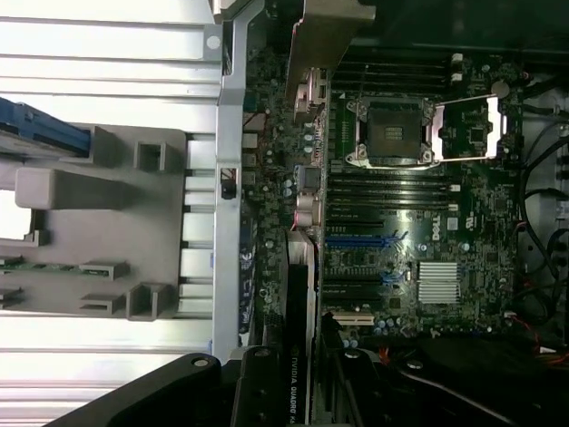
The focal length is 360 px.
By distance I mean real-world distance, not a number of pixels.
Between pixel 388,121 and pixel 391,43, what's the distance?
0.080 meters
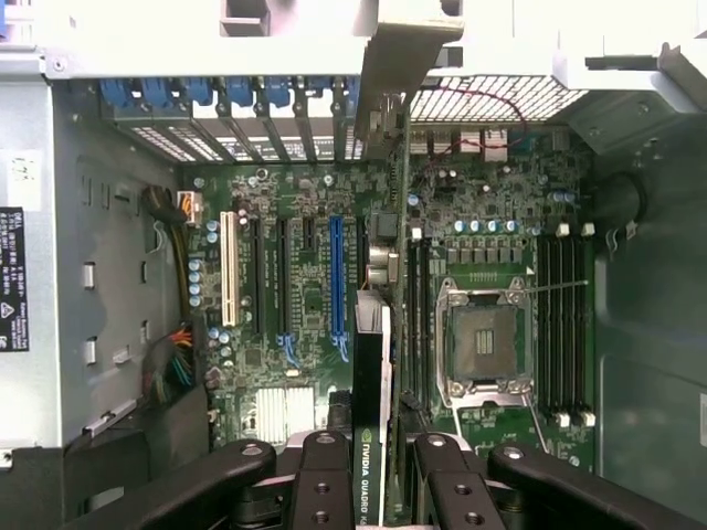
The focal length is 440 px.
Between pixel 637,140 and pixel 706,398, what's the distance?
0.155 meters
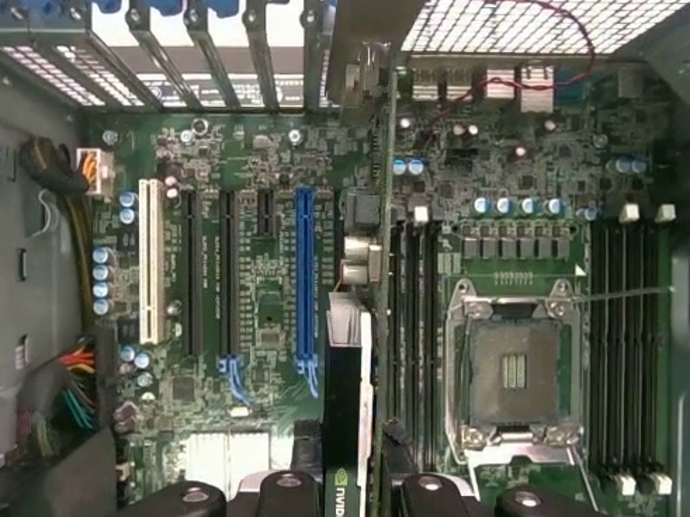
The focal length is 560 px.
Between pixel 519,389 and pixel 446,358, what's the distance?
0.045 meters
